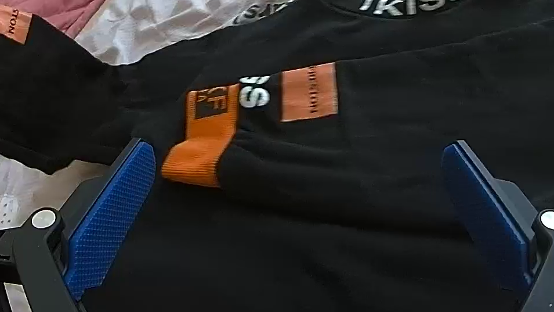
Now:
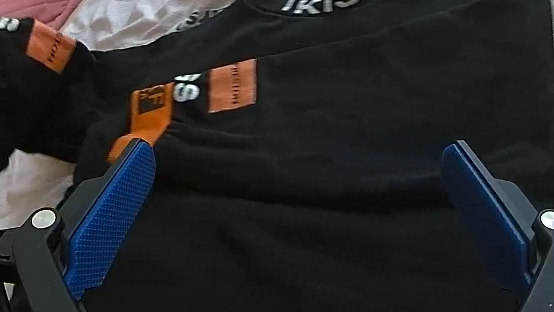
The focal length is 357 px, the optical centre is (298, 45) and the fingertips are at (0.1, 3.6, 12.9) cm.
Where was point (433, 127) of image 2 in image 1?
[532, 147]
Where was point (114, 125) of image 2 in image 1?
[164, 128]
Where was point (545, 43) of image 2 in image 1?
out of view
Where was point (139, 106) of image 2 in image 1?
[196, 109]
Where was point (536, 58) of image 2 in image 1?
out of view
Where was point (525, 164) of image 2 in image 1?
out of view
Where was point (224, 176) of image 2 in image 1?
[309, 198]
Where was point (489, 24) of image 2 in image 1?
out of view
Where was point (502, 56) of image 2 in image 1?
out of view
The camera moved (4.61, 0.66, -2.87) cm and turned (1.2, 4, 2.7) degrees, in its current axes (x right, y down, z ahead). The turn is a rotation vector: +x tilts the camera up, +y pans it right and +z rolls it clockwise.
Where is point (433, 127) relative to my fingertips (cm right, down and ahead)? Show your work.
Same point in image 1: (532, 147)
Lens distortion: too large to triangulate
Depth ≈ 21.0 cm
Right of the camera ≈ 8.6 cm
Down from the camera ≈ 5.2 cm
From the fingertips = (right, down, depth) − fingertips = (8.6, 5.2, 21.0) − (0.1, 3.6, 12.9) = (8.5, 1.6, 8.1) cm
If I closed now, would that point be between the fingertips? no
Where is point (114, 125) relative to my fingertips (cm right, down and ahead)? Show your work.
Same point in image 1: (164, 128)
Lens distortion: too large to triangulate
Depth ≈ 30.0 cm
Right of the camera ≈ -17.4 cm
Down from the camera ≈ 7.5 cm
From the fingertips = (right, down, depth) − fingertips = (-17.4, 7.5, 30.0) − (0.1, 3.6, 12.9) = (-17.5, 3.9, 17.1) cm
If I closed now, would that point be between the fingertips? no
